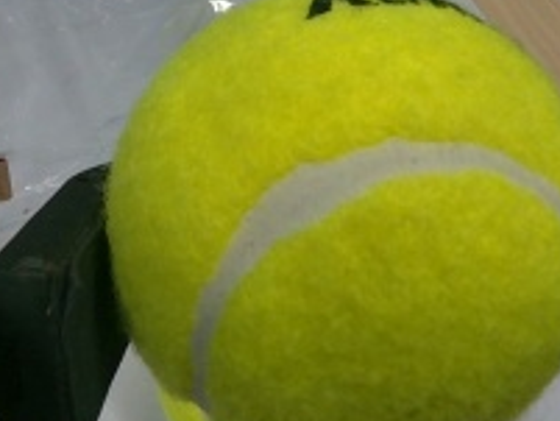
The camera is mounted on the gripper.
[request] camera to the point at (433,349) distance pls
[reply] The camera is 6.1 cm from the point at (433,349).
[request] how far away is the yellow tennis ball seen at (352,227) from the camera in this shot
[reply] I'd say 5.7 cm.
[request] dist the point at (324,101) to the point at (316,302)?
[reply] About 2.0 cm.
[request] distance camera the point at (355,59)
[reply] Approximately 6.1 cm.
[request] Between the point at (76,59) and the point at (324,101), which is at greater depth?
[reply] the point at (76,59)
[request] What distance is the point at (93,151) from the camera at?
[reply] Roughly 31.1 cm.
[request] What distance separates the point at (316,302) from the camera?
[reply] Approximately 5.9 cm.
